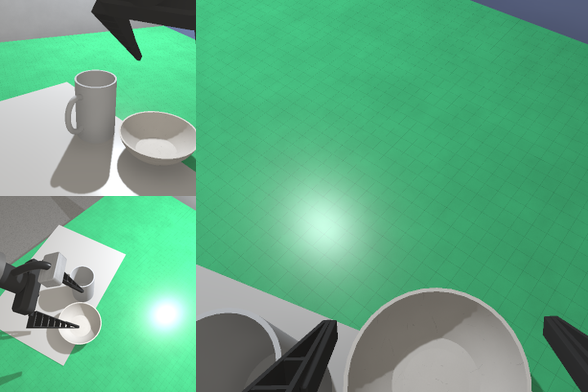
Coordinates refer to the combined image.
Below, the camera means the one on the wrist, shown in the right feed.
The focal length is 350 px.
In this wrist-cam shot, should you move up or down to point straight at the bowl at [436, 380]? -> Down.
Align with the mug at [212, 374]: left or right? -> Left.
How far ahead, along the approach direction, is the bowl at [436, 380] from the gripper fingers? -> 10.9 centimetres.
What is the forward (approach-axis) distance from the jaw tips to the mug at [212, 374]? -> 7.7 centimetres.
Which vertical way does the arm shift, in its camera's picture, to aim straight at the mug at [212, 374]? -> Down.
